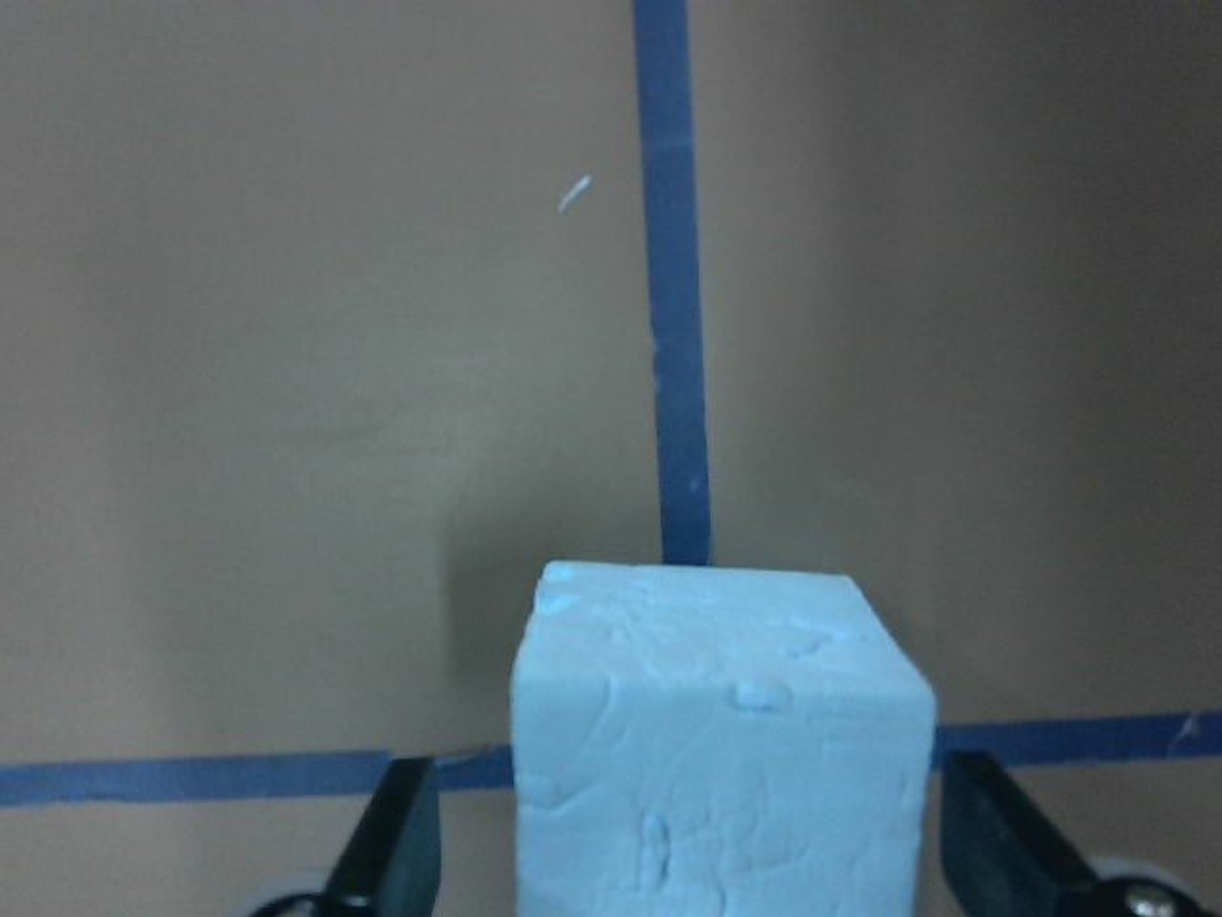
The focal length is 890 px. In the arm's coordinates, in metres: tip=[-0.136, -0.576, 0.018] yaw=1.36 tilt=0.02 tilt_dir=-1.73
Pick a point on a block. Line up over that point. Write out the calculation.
Block: at (722, 726)
Going straight down, the gripper lands at: (684, 779)
Error right in the picture ≈ 0.004 m
Error up in the picture ≈ 0.025 m
Picture right, in the arm's axes = (cos(yaw), sin(yaw)) = (cos(1.36), sin(1.36)) = (0.209, 0.978)
Picture up, in the arm's axes = (-sin(yaw), cos(yaw)) = (-0.978, 0.209)
Move = error right × picture right + error up × picture up = 0.004 × (0.209, 0.978) + 0.025 × (-0.978, 0.209) = (-0.024, 0.009) m
Target = tip + move = (-0.136, -0.576) + (-0.024, 0.009) = (-0.160, -0.567) m
Length of the move = √((-0.024)² + 0.009²) = 0.026 m
Lined up before the move (within 0.02 m)? 0.026 ≥ 0.02, so no
